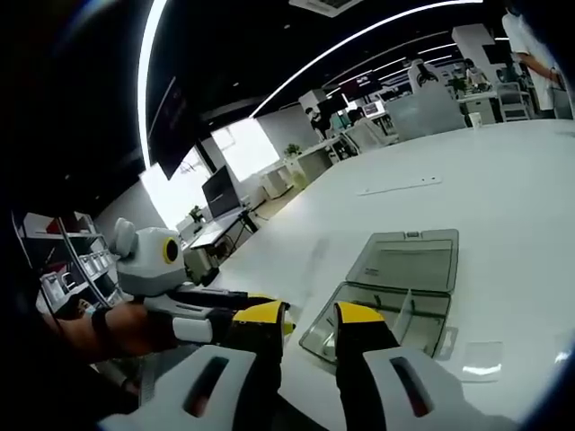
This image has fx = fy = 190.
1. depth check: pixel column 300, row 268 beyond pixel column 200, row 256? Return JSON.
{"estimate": false}
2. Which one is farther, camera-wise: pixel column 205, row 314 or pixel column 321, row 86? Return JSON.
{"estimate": "pixel column 321, row 86"}
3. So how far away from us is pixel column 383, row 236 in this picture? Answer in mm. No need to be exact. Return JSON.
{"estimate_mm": 328}
